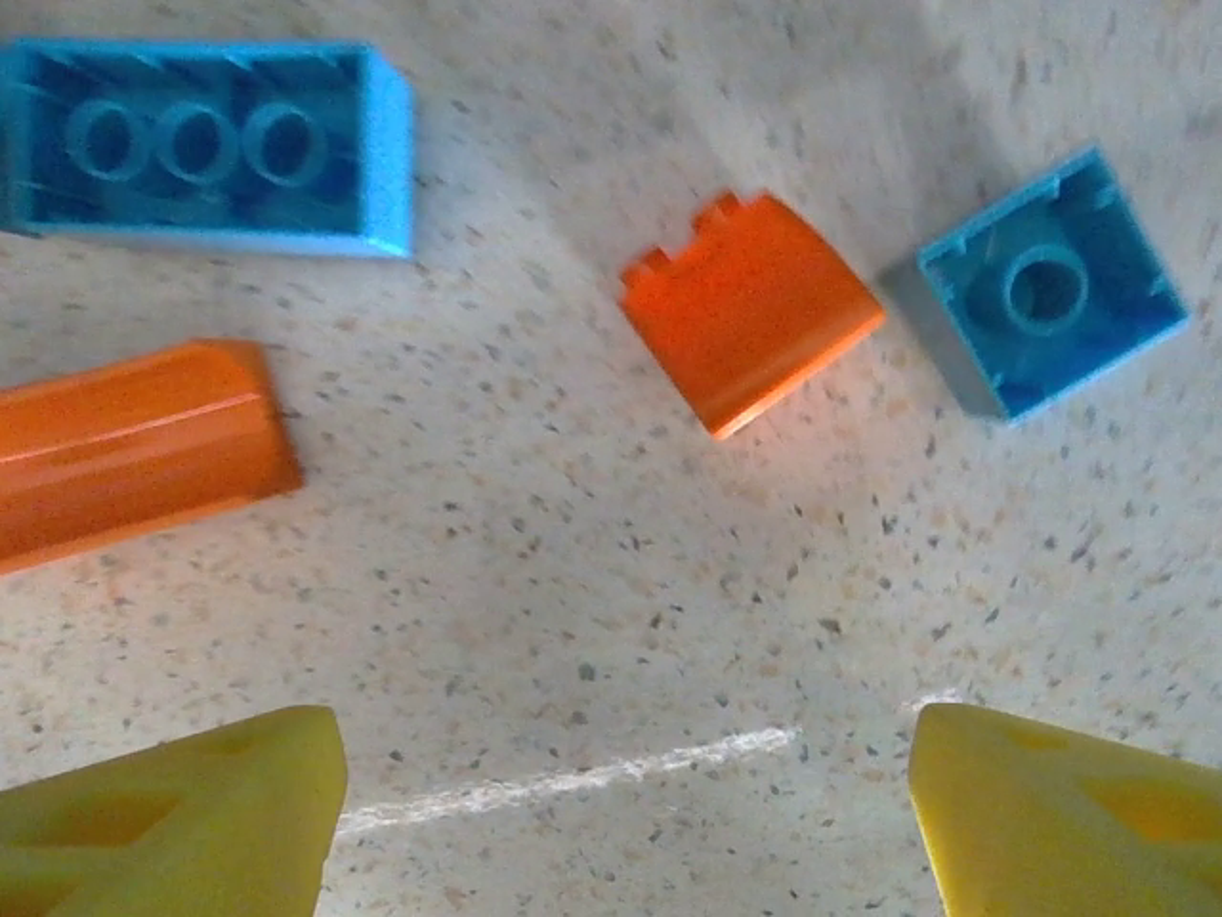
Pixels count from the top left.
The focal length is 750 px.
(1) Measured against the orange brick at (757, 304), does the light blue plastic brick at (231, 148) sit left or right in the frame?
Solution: left
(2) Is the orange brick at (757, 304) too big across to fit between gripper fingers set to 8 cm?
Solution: no
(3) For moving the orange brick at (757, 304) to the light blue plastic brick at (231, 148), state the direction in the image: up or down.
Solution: up
